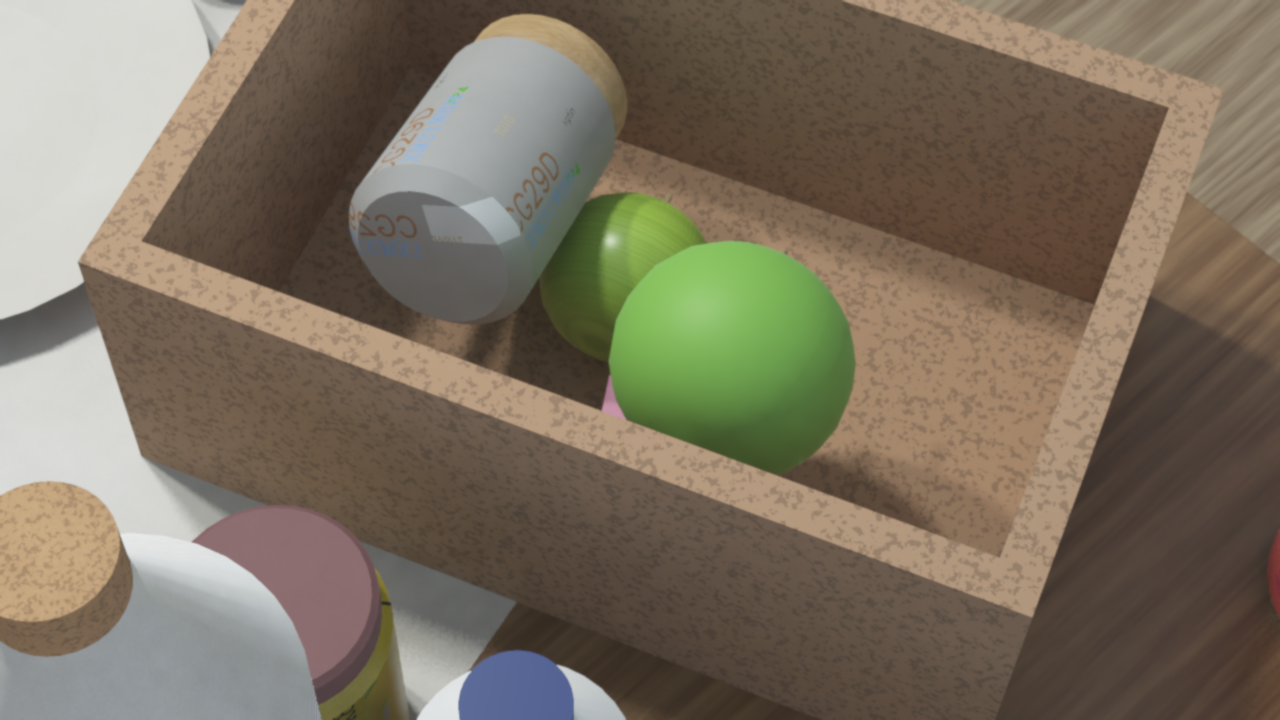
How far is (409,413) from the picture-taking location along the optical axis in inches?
28.22

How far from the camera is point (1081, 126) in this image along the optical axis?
2.572 feet

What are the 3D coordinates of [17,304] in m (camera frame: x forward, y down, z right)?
(0.836, -0.019, -0.216)

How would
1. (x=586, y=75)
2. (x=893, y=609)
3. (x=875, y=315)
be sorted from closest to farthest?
(x=893, y=609) < (x=586, y=75) < (x=875, y=315)

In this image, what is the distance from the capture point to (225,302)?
0.716 meters

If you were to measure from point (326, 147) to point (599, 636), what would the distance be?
0.201 meters

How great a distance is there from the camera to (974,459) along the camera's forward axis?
2.711 ft

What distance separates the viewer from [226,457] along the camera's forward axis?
0.797 metres

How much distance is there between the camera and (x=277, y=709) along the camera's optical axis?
51.6 centimetres

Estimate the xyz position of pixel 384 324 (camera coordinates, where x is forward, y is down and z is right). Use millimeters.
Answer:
(851, -13, -90)

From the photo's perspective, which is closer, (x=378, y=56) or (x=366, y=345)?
(x=366, y=345)

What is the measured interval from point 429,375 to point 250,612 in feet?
0.622

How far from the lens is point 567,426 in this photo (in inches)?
27.39

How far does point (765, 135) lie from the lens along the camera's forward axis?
0.856 metres

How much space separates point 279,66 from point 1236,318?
34.9 cm

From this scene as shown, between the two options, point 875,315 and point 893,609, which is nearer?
point 893,609

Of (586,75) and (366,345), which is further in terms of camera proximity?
(586,75)

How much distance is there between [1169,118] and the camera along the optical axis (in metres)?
0.757

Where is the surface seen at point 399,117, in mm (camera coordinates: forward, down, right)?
(898, -90, -90)

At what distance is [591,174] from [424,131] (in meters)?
0.062

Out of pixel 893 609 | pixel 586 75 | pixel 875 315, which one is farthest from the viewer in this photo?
pixel 875 315

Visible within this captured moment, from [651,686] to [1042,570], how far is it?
0.162 metres

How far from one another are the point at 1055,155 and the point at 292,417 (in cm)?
26.6
